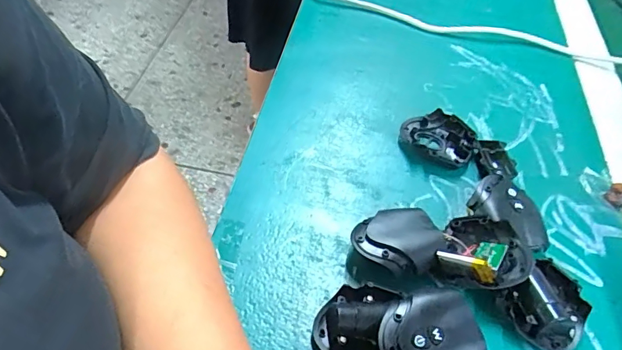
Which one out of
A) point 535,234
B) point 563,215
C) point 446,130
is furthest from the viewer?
point 446,130

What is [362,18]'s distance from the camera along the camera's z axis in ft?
1.76

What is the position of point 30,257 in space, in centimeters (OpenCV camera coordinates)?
(-11.1, 3.3, 17.0)

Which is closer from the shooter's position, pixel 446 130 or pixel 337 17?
pixel 446 130

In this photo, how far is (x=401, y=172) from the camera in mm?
380

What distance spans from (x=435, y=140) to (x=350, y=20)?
0.21m

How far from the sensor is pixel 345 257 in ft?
1.05

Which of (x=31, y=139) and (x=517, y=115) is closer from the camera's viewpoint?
(x=31, y=139)

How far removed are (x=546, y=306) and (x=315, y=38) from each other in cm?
35.0

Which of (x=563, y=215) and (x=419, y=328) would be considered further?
(x=563, y=215)

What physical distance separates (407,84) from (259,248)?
0.779ft

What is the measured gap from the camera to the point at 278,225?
1.101 feet

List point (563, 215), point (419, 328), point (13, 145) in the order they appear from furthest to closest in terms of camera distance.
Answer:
point (563, 215) > point (419, 328) > point (13, 145)

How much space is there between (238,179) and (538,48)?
1.201 ft

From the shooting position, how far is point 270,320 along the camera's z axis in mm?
289

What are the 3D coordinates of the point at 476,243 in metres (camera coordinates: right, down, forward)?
(0.112, 0.047, 0.317)

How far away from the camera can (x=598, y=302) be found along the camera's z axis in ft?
1.04

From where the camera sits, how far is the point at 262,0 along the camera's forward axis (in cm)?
109.1

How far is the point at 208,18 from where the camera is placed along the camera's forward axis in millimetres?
1846

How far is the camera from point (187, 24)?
1860 mm

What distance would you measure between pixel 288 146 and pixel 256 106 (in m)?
1.18

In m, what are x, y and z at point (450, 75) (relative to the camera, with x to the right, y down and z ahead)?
(0.141, -0.102, 0.470)

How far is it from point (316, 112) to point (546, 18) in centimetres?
31.9
